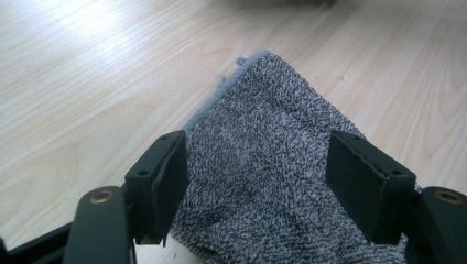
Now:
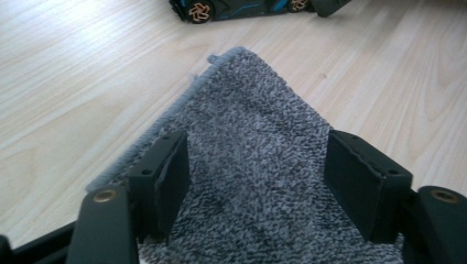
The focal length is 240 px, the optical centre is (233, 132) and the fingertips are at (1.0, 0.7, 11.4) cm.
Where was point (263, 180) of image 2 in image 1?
[292, 171]
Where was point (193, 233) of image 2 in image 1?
[227, 220]
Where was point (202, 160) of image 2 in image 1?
[233, 153]
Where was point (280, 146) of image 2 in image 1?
[306, 141]
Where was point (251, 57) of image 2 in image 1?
[276, 60]
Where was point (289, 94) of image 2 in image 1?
[312, 93]
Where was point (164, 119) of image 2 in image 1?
[199, 115]
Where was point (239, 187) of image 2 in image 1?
[269, 178]
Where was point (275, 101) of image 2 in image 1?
[300, 100]
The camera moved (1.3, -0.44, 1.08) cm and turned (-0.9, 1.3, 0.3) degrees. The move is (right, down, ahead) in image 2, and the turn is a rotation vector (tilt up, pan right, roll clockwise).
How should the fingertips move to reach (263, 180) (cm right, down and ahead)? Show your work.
Same point in image 1: (292, 171)
Lens distortion: small
Corrected for the turn = (292, 171) rotated by (0.9, -1.3, -0.3) degrees = (286, 167)
Parallax in x = 286 - 263 = 23 px
Pixels from centre = 286 - 233 = 53 px
Depth = (focal length · move right - pixels from centre · move ahead) / parallax = (240 · 1.3 - 53 · 1.08) / 23 = (312 - 57.24) / 23 = 254.76 / 23 = 11.1 cm
Right of the camera = (x - centre x) · depth / focal length = (263 - 233) · 11.1 / 240 = 1.4 cm
Down from the camera = (y - centre y) · depth / focal length = (180 - 132) · 11.1 / 240 = 2.2 cm
From the fingertips = (right, down, depth) - fingertips = (1.4, 2.2, 11.1) - (1.0, 0.7, 11.4) = (0.4, 1.5, -0.3) cm
Between the fingers? maybe
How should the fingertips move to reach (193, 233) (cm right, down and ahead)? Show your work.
Same point in image 1: (227, 220)
Lens distortion: small
Corrected for the turn = (227, 220) rotated by (0.9, -1.3, -0.3) degrees = (222, 216)
Parallax in x = 222 - 193 = 29 px
Pixels from centre = 222 - 233 = -11 px
Depth = (focal length · move right - pixels from centre · move ahead) / parallax = (240 · 1.3 - (-11) · 1.08) / 29 = (312 - (-11.88)) / 29 = 323.88 / 29 = 11.2 cm
Right of the camera = (x - centre x) · depth / focal length = (193 - 233) · 11.2 / 240 = -1.9 cm
Down from the camera = (y - centre y) · depth / focal length = (233 - 132) · 11.2 / 240 = 4.7 cm
From the fingertips = (right, down, depth) - fingertips = (-1.9, 4.7, 11.2) - (1.0, 0.7, 11.4) = (-2.9, 4.0, -0.2) cm
Between the fingers? no
